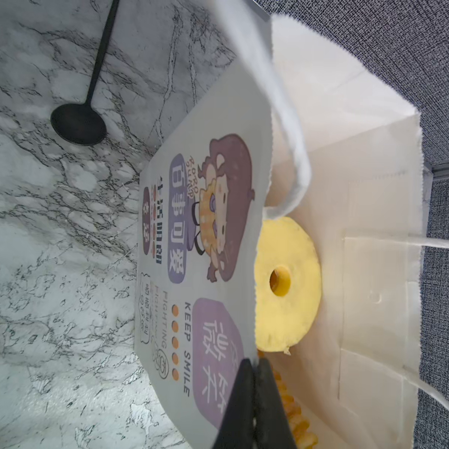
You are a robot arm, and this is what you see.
Measured along the approach axis, the fingertips are short of the bag at (379,155) by 8.8 centimeters.
Pointing the fingers straight at the bag at (379,155) calls for a shift of 7.9 centimeters to the right and 5.8 centimeters up.
